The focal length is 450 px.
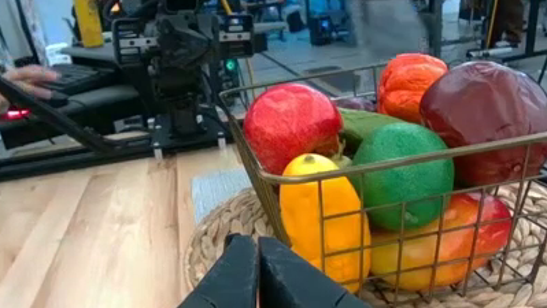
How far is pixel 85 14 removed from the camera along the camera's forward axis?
1175 millimetres

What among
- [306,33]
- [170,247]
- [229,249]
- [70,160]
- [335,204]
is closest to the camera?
[229,249]

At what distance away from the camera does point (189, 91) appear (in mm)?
726

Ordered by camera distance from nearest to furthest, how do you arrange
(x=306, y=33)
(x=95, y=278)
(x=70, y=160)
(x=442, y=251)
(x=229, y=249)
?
(x=229, y=249) → (x=442, y=251) → (x=95, y=278) → (x=70, y=160) → (x=306, y=33)

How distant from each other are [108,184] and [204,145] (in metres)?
0.175

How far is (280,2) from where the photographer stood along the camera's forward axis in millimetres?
4983

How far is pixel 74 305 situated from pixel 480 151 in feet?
1.113

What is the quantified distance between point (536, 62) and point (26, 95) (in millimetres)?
4496

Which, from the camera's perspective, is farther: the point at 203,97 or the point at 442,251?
the point at 203,97

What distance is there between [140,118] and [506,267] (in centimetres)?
78.9

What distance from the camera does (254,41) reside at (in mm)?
631

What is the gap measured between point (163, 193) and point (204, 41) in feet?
0.684

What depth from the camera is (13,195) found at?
62.7 centimetres

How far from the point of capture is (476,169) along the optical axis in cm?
32.2

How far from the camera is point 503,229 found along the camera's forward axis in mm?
344

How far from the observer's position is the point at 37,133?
2.749 feet

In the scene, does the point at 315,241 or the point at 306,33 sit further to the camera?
the point at 306,33

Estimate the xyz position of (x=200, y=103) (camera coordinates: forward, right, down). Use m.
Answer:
(0.794, -0.132, -0.091)

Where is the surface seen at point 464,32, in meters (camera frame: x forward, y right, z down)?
(4.720, 1.863, -1.202)

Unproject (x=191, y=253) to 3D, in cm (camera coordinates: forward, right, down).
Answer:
(42.0, -8.0, 9.7)

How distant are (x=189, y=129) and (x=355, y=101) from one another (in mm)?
345

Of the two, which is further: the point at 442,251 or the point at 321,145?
the point at 321,145

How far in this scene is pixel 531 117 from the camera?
12.17 inches
